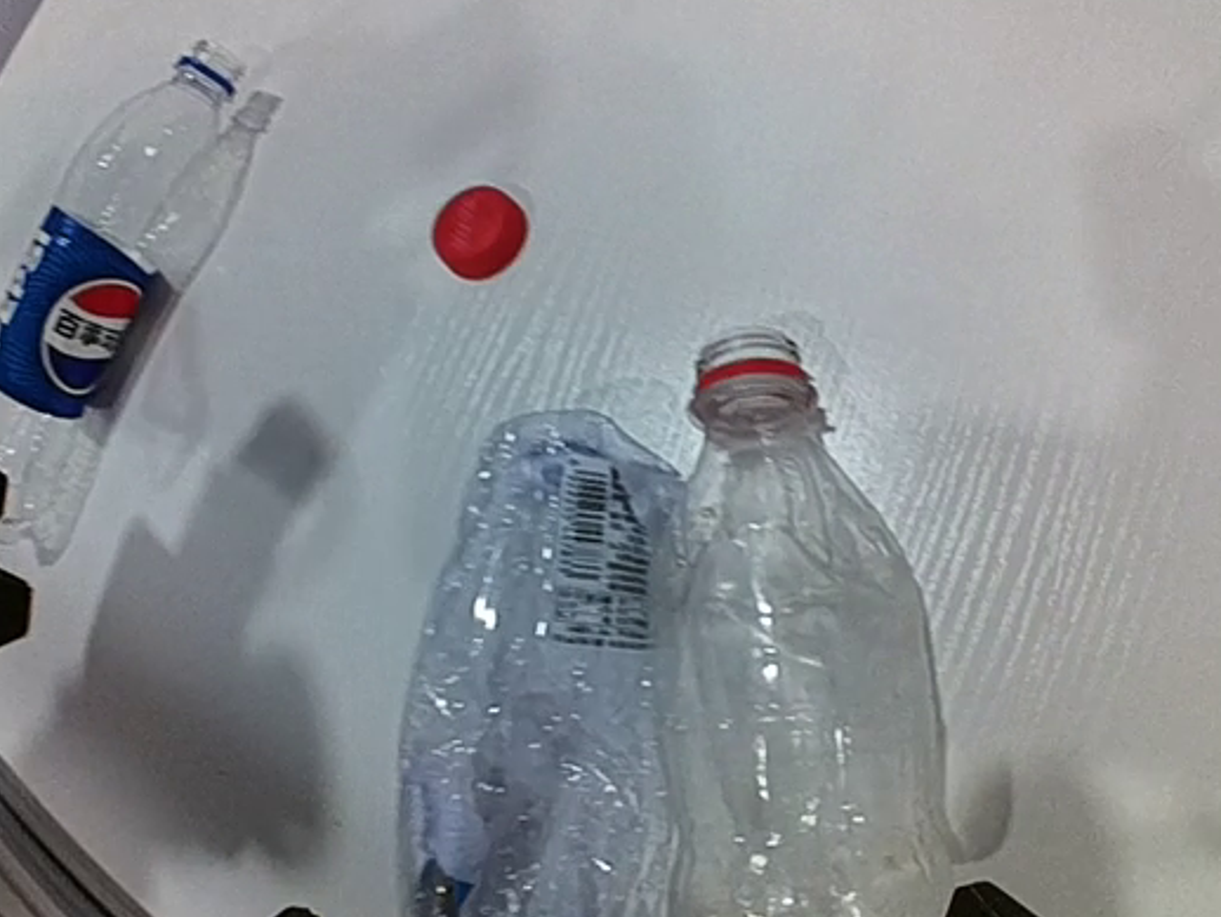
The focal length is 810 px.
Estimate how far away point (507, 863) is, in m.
0.192
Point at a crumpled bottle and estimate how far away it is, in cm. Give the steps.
Location: (545, 720)
Opposite edges: (399, 748), (663, 755)
Size in pixels = √((663 - 399)² + (755 - 748)²) = 264 px
Real size ≈ 7.0 cm
Depth = focal length · real size / size in pixels = 810 · 7.0 / 264 = 21.5 cm
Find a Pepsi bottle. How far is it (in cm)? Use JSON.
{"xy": [86, 319], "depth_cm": 28.7}
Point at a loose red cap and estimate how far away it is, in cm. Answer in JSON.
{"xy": [479, 232], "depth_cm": 26.2}
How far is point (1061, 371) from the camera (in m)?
0.192
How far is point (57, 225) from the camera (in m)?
0.269
